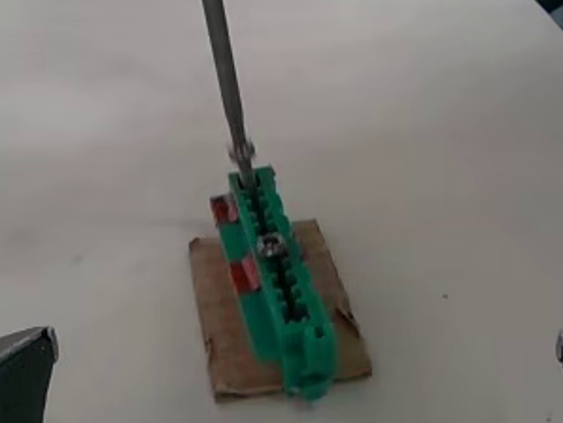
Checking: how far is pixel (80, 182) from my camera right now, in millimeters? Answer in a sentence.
The distance between the lens and pixel (80, 182) is 174 millimeters.
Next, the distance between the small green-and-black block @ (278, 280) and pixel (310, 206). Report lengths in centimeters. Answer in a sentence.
The straight-line distance between the small green-and-black block @ (278, 280) and pixel (310, 206) is 3.8 centimeters.
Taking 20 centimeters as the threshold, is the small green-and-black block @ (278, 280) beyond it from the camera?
no
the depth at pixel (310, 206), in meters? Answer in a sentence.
The distance from the camera to pixel (310, 206) is 0.166 meters.
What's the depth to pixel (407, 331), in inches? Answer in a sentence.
Looking through the camera, pixel (407, 331) is about 5.5 inches away.
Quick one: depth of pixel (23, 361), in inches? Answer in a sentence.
The distance between the lens and pixel (23, 361) is 3.4 inches.
